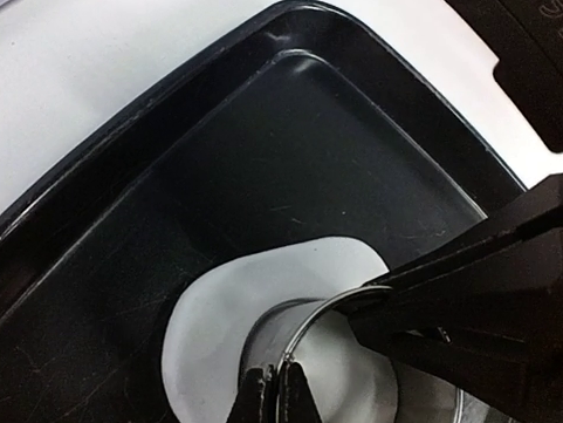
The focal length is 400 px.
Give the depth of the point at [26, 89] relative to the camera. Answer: About 121 millimeters.
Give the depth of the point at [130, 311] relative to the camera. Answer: About 117 millimeters.
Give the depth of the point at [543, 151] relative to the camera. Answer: About 256 millimeters.
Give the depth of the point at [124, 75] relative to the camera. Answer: About 139 millimeters.
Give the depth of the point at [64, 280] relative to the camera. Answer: About 111 millimeters.
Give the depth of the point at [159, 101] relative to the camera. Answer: About 139 millimeters.
